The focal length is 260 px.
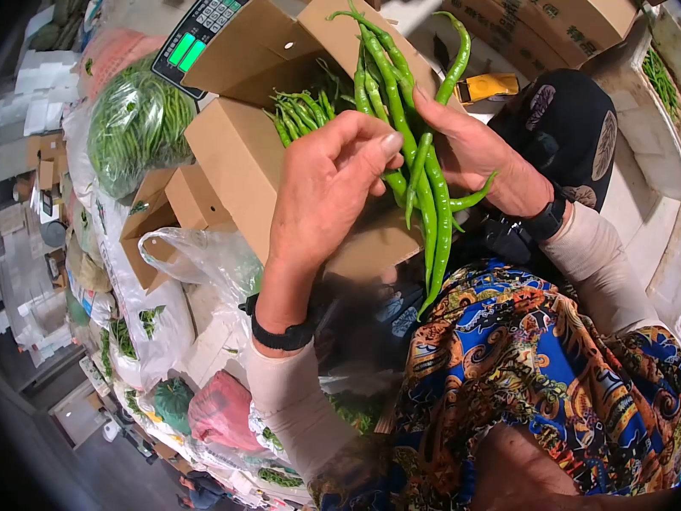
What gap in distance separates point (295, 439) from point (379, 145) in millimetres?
290

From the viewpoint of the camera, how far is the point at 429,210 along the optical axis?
220 millimetres

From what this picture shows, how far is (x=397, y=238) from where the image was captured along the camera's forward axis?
295 mm

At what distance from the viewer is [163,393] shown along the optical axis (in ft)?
4.426

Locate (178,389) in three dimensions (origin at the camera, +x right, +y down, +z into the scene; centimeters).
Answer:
(-112.3, 92.2, 136.6)

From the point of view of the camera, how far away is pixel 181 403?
132.9cm

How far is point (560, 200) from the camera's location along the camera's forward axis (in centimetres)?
19.4

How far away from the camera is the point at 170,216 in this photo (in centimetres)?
64.8

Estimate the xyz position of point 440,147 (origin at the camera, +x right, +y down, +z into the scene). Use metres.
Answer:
(0.094, -0.102, 0.221)

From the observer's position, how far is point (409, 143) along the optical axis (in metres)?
0.199

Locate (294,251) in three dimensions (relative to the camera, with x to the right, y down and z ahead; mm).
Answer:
(-30, -2, 172)

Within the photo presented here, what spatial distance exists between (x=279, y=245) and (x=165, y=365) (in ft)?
3.729

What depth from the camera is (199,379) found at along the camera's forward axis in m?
1.362

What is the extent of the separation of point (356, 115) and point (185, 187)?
56.7cm

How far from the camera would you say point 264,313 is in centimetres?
20.2

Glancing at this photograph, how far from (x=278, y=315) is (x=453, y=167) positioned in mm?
204

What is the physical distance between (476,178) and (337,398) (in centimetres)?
84.7
